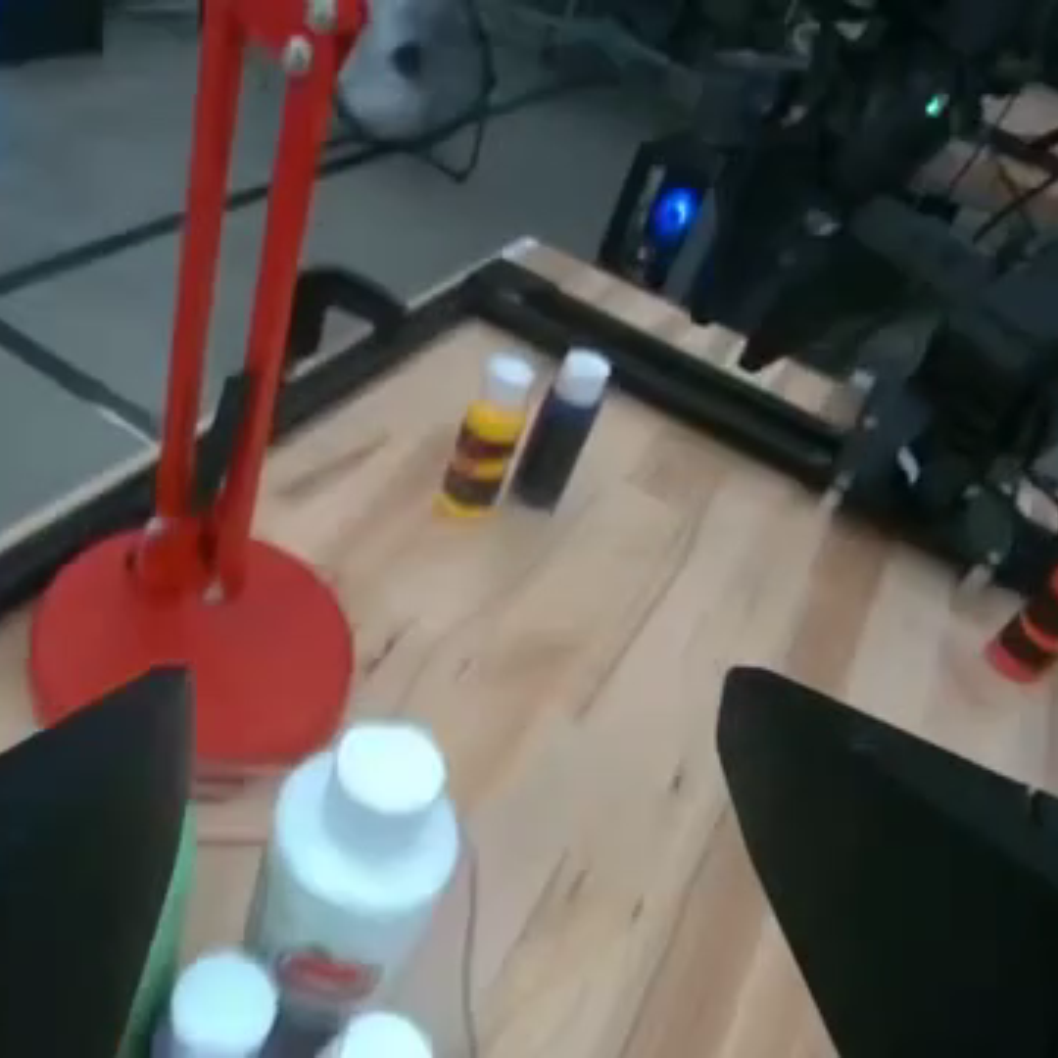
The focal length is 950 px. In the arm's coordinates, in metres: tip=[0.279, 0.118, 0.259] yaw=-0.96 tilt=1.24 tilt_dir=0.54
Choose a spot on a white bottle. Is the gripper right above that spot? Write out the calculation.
White bottle: at (362, 850)
Going straight down, the gripper lands: below the image
Gap right in the image: about 0.008 m
Gap up in the image: about 0.060 m
Image right, in the arm's axes = (cos(yaw), sin(yaw)) = (cos(-0.96), sin(-0.96)) = (0.574, -0.819)
Image up, in the arm's axes = (-sin(yaw), cos(yaw)) = (0.819, 0.574)
Move = gap right * image right + gap up * image up = 0.008 * (0.574, -0.819) + 0.060 * (0.819, 0.574) = (0.054, 0.028) m
New position = tip + move = (0.279, 0.118) + (0.054, 0.028) = (0.333, 0.146) m
Distance to move = sqrt(0.054^2 + 0.028^2) = 0.061 m
Lined up (within 0.02 m)? 0.061 >= 0.02, so no
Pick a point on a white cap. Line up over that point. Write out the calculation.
White cap: at (224, 1003)
Going straight down, the gripper lands: below the image
Gap right in the image: about -0.020 m
Gap up in the image: about 0.040 m
Image right, in the arm's axes = (cos(yaw), sin(yaw)) = (cos(-0.96), sin(-0.96)) = (0.574, -0.819)
Image up, in the arm's axes = (-sin(yaw), cos(yaw)) = (0.819, 0.574)
Move = gap right * image right + gap up * image up = -0.020 * (0.574, -0.819) + 0.040 * (0.819, 0.574) = (0.021, 0.039) m
New position = tip + move = (0.279, 0.118) + (0.021, 0.039) = (0.300, 0.157) m
Distance to move = sqrt(0.021^2 + 0.039^2) = 0.044 m
Lined up before the move (within 0.02 m)? 0.044 >= 0.02, so no
